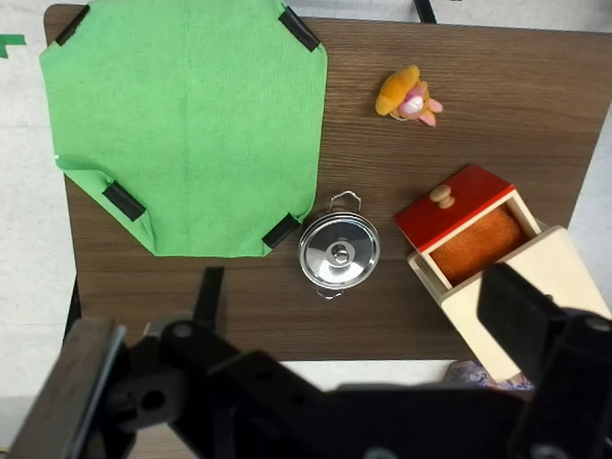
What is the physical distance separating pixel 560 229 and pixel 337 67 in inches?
11.69

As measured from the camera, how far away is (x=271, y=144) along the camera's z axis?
0.54 metres

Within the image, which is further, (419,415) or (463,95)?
(463,95)

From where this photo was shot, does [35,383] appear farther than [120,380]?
Yes

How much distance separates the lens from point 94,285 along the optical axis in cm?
57.4

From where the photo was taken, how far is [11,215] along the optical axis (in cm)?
123.0

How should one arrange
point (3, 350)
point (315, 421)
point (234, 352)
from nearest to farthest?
point (315, 421)
point (234, 352)
point (3, 350)

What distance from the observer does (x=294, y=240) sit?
591 millimetres

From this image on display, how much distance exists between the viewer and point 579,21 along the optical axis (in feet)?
4.05

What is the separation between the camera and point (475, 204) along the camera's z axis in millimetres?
514

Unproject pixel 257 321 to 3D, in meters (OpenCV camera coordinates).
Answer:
(-0.066, 0.126, 0.635)

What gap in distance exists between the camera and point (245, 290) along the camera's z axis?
614 mm

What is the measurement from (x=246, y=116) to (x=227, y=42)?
0.08 m

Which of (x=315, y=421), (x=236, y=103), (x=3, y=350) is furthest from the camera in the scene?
(x=3, y=350)

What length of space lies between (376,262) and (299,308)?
12.5 cm

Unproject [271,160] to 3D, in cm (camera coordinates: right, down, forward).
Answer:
(-4.1, -8.1, 54.8)

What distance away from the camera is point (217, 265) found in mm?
591

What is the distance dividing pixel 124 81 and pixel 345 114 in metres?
0.25

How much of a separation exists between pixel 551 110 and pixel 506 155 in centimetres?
7.1

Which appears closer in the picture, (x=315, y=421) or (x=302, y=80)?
(x=315, y=421)

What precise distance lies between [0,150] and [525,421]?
1373 mm

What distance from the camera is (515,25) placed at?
1205mm

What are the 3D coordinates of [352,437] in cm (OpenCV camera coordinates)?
(0.7, 3.2, 7.3)
